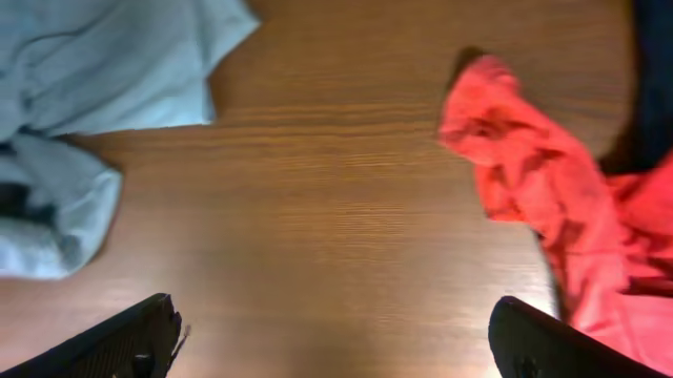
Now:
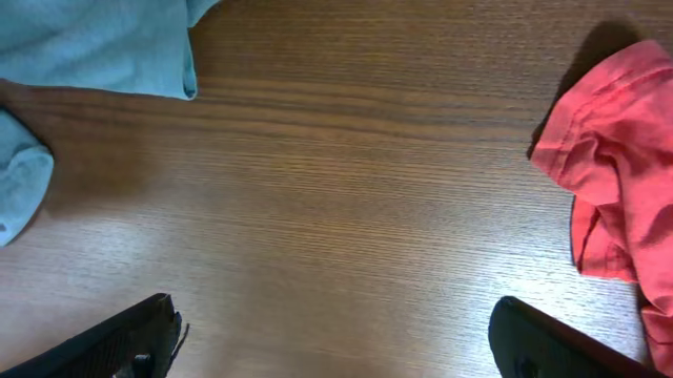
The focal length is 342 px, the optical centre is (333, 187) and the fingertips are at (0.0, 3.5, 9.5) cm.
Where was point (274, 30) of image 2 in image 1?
[259, 75]
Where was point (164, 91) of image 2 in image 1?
[190, 121]
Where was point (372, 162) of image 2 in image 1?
[332, 156]
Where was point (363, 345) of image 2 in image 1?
[342, 307]
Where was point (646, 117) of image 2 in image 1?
[500, 102]
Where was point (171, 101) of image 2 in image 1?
[195, 128]
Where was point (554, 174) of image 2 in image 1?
[454, 149]
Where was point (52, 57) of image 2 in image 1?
[116, 110]
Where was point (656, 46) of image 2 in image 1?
[493, 58]
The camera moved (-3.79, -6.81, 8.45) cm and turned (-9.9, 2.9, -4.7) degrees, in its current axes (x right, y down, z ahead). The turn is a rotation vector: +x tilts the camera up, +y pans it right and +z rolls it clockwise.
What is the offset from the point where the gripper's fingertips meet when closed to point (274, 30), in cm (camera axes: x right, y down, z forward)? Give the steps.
Same point in image 1: (259, 75)
Lens distortion: small
With the camera's turn undone = (259, 75) rotated by (9.9, -2.9, 4.7) degrees = (247, -4)
Parallax in y = -4 - 30 = -34 px
Pixels from centre = -4 - 187 = -191 px
Depth = (focal length * move down - pixels from centre * move ahead) / parallax = (342 * (-6.81) - (-191) * 8.45) / (-34) = (-2329.02 - (-1613.95)) / (-34) = -715.07 / (-34) = 21.0 cm
Right of the camera = (x - centre x) * depth / focal length = (274 - 333) * 21.0 / 342 = -3.6 cm
Down from the camera = (y - centre y) * depth / focal length = (30 - 187) * 21.0 / 342 = -9.6 cm
Offset = (right, down, depth) - fingertips = (-3.6, -9.6, 21.0) - (0.0, 3.5, 9.5) = (-3.6, -13.1, 11.5) cm
Between the fingers? no
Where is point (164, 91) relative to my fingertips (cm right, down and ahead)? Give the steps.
Same point in image 1: (190, 121)
Lens distortion: small
With the camera's turn undone = (190, 121) rotated by (9.9, -2.9, 4.7) degrees = (170, 41)
Parallax in y = 41 - 91 = -50 px
Pixels from centre = 41 - 187 = -146 px
Depth = (focal length * move down - pixels from centre * move ahead) / parallax = (342 * (-6.81) - (-146) * 8.45) / (-50) = (-2329.02 - (-1233.7)) / (-50) = -1095.32 / (-50) = 21.9 cm
Right of the camera = (x - centre x) * depth / focal length = (164 - 333) * 21.9 / 342 = -10.8 cm
Down from the camera = (y - centre y) * depth / focal length = (91 - 187) * 21.9 / 342 = -6.1 cm
Offset = (right, down, depth) - fingertips = (-10.8, -6.1, 21.9) - (0.0, 3.5, 9.5) = (-10.8, -9.6, 12.4) cm
Between the fingers? no
